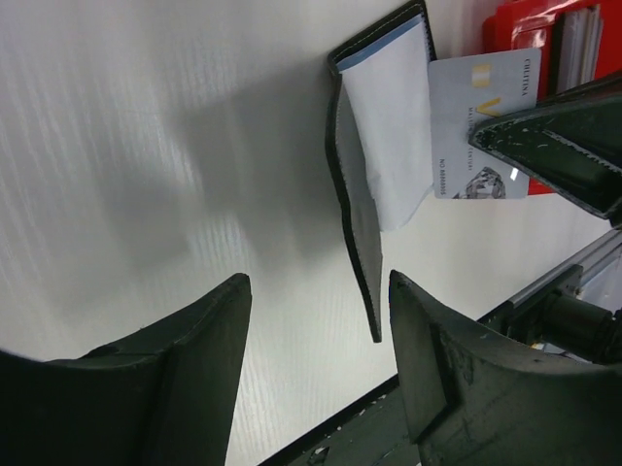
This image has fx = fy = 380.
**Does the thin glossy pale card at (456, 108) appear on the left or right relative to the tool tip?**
Right.

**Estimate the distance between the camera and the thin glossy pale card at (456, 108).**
214 millimeters.

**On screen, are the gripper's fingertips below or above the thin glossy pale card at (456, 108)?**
Below.

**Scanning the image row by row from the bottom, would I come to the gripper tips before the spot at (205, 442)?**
No.

